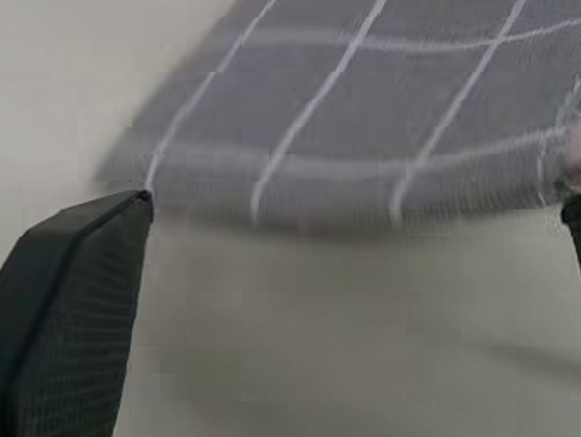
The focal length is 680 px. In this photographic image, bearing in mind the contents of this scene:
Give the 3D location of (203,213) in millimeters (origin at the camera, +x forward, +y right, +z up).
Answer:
(139, -18, 1)

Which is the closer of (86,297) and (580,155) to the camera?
(86,297)

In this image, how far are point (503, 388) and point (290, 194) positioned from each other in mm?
50

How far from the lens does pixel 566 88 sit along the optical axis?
0.117 m

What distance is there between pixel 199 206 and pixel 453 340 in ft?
0.185

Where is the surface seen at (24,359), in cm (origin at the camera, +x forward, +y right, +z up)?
(6.2, -2.4, -1.3)

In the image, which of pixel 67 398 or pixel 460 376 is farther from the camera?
pixel 460 376

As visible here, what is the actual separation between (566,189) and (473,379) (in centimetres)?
3.5

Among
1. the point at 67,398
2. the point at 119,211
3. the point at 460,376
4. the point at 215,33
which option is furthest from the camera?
the point at 215,33

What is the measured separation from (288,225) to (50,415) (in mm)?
68

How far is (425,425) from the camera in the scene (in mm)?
115

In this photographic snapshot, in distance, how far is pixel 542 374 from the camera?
110mm

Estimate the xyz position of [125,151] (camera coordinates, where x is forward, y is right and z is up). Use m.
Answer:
(0.165, -0.040, 0.016)

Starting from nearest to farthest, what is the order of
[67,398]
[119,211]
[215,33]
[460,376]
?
[67,398], [119,211], [460,376], [215,33]

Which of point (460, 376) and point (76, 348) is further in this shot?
point (460, 376)

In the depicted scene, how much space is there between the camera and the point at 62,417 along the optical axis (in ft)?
0.224

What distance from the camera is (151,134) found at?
0.533ft

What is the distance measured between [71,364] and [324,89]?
0.298ft

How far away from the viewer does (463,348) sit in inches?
4.57

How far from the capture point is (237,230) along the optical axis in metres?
0.138

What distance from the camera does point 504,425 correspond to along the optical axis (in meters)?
0.110

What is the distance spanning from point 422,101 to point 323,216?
0.101 ft

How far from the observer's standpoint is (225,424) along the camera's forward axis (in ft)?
0.373
